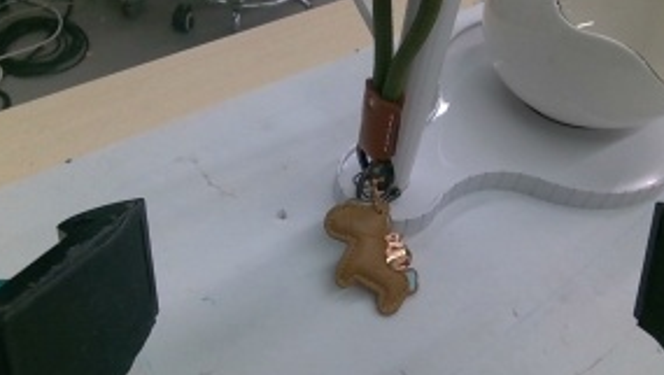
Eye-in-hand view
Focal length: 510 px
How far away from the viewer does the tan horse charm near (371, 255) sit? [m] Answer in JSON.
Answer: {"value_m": 0.244}
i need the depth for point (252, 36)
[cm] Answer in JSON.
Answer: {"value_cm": 39.5}
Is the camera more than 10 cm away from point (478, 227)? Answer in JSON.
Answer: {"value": true}
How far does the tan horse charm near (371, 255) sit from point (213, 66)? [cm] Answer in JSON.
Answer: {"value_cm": 20.1}
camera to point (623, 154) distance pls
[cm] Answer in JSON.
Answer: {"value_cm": 29.9}
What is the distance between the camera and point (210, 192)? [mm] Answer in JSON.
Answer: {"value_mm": 276}
